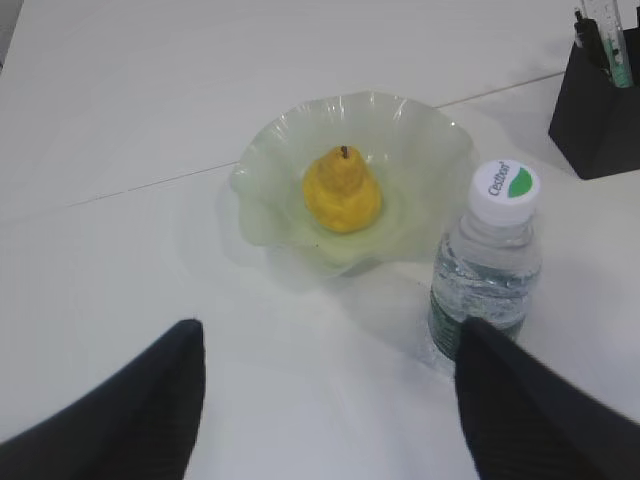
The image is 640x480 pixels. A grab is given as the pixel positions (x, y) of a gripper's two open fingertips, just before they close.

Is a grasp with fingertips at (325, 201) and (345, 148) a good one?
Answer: Yes

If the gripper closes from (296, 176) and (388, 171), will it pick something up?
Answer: Yes

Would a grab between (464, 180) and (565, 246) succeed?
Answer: Yes

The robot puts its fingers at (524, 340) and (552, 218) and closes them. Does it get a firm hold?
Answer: No

